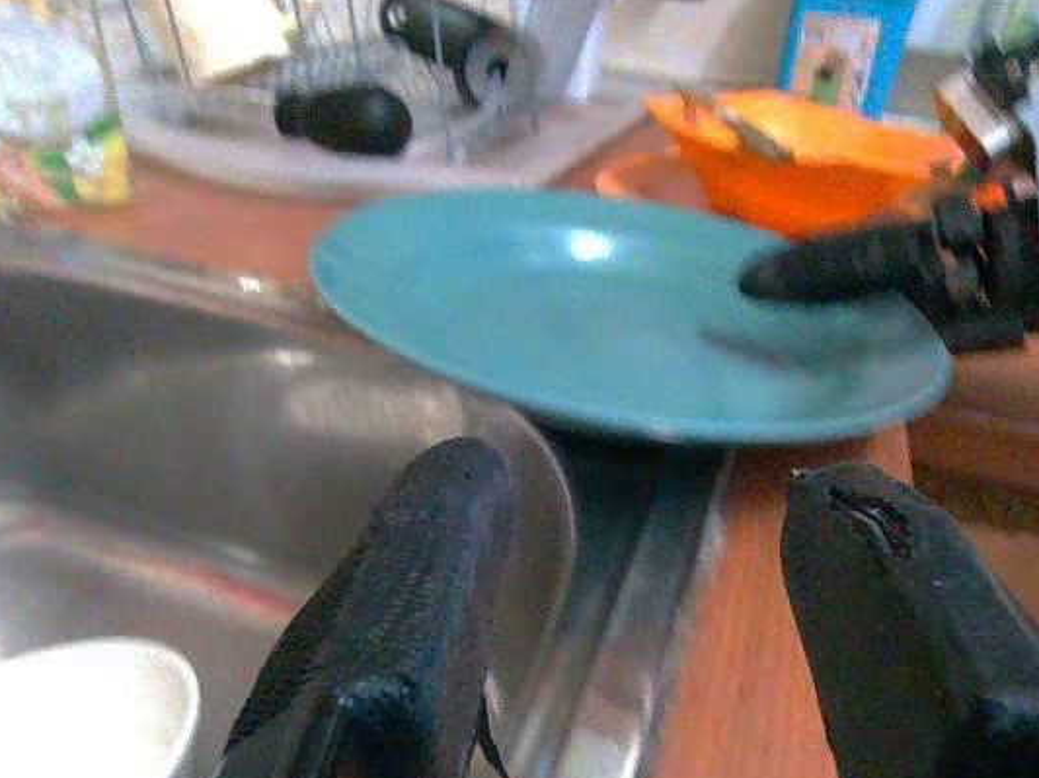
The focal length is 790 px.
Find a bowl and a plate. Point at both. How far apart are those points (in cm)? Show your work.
Bowl: at (55, 730), depth ~ 31.3 cm
Plate: at (591, 311), depth ~ 33.7 cm
Gap across the image ~ 27.3 cm
Depth gap = 33.7 - 31.3 = 2.4 cm
Straight-line distance = sqrt(gap across the image**2 + depth gap**2) = sqrt(27.3**2 + 2.4**2) = 27.4 cm
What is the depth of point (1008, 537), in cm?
38.7
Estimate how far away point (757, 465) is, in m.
0.267
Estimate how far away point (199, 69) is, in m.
0.510
